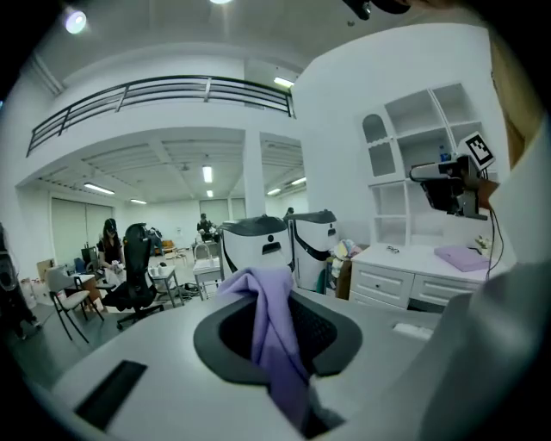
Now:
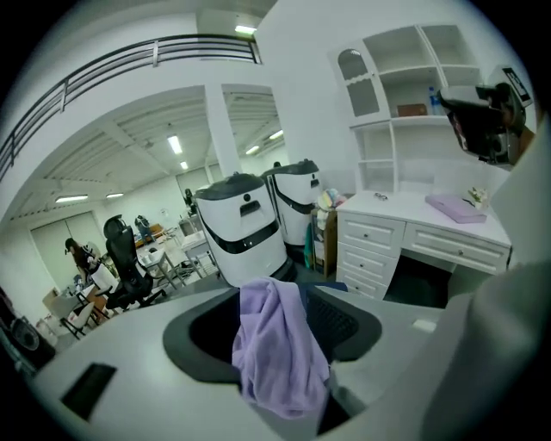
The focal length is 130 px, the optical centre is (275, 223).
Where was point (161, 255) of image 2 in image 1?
[170, 272]
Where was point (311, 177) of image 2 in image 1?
[328, 227]
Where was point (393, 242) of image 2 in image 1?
[402, 292]
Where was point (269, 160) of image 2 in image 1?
[287, 202]
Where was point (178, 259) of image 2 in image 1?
[183, 280]
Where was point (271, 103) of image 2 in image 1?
[298, 154]
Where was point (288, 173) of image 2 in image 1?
[308, 220]
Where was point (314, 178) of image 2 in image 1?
[332, 227]
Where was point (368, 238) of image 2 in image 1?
[379, 288]
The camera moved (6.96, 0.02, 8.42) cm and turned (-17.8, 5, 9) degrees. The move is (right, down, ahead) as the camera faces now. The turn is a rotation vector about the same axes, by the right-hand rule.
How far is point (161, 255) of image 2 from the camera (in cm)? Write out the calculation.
Same point in image 1: (170, 272)
Lens distortion: too large to triangulate
Estimated depth ≈ 146.9 cm
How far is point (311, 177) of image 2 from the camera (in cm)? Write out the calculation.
Same point in image 1: (328, 227)
Lens distortion: small
Corrected for the turn = (328, 227) rotated by (17.8, -5, -9) degrees = (314, 179)
Shift in x = 314 − 311 = 3 px, too small to triangulate
Estimated depth ≈ 126.1 cm
